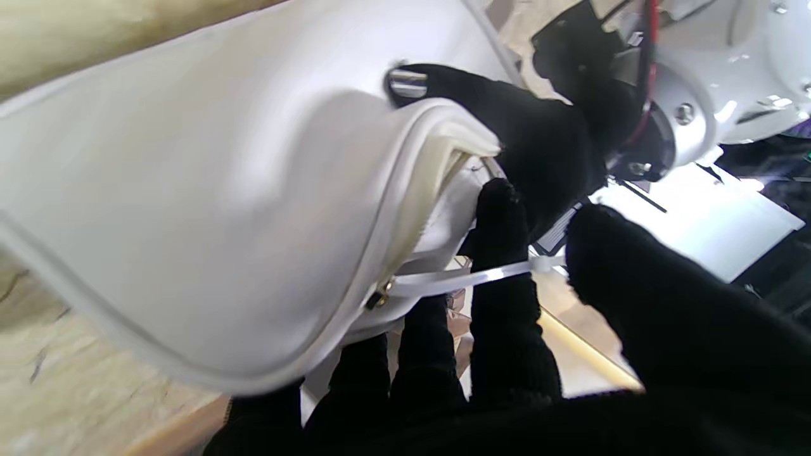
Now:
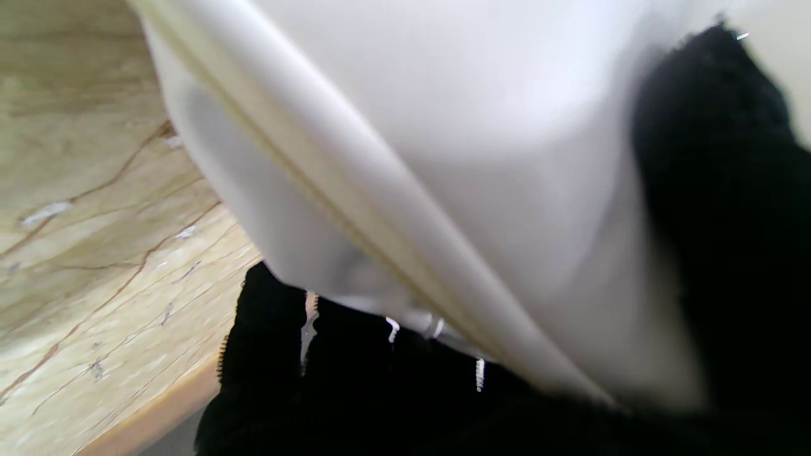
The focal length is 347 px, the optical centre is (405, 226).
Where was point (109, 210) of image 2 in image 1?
out of view
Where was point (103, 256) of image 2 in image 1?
out of view
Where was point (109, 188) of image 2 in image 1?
out of view
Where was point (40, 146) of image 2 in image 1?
out of view
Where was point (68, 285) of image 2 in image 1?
out of view
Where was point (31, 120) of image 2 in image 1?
out of view
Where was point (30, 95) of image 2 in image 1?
out of view
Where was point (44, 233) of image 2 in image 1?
out of view
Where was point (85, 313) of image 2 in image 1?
out of view
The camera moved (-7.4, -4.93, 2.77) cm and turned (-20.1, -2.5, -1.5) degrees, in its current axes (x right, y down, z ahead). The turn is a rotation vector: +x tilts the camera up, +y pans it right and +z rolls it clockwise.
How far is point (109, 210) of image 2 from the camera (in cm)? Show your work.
Same point in image 1: out of view, so can't triangulate
Depth ≈ 10.5 cm
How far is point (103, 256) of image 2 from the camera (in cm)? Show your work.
Same point in image 1: out of view, so can't triangulate
Depth ≈ 11.9 cm
